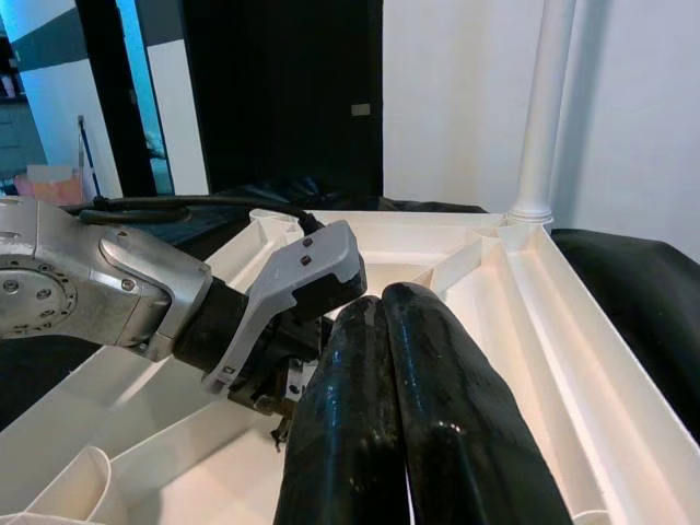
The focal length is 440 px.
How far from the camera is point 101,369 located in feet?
0.872

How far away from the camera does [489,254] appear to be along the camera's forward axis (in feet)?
1.710

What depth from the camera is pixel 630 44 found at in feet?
1.929

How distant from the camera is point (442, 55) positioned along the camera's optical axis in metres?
0.804

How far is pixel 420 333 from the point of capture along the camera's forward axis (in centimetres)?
7.0

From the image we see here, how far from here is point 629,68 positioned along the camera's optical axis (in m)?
0.594

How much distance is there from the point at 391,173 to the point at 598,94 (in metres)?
0.402

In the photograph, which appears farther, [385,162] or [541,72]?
[385,162]

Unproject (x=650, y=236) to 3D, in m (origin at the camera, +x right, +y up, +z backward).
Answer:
(0.408, 0.029, -0.600)

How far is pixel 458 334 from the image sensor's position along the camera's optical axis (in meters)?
0.072

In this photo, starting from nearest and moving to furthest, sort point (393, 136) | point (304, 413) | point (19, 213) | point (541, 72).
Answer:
point (304, 413) → point (19, 213) → point (541, 72) → point (393, 136)

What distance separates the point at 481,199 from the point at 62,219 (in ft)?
2.273

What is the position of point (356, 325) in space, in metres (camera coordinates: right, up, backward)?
(0.001, -0.012, -0.080)

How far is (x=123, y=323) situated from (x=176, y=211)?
0.202ft

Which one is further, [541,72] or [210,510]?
[541,72]

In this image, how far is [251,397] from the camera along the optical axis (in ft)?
0.775

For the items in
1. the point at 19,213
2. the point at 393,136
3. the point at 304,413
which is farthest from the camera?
the point at 393,136

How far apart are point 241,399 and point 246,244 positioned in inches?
12.40

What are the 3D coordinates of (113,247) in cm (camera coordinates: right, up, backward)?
(-11.1, 0.5, -20.7)

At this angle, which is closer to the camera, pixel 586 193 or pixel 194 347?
pixel 194 347

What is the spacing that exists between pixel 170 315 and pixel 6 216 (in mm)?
80

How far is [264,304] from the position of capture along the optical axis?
0.208m

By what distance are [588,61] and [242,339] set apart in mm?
646
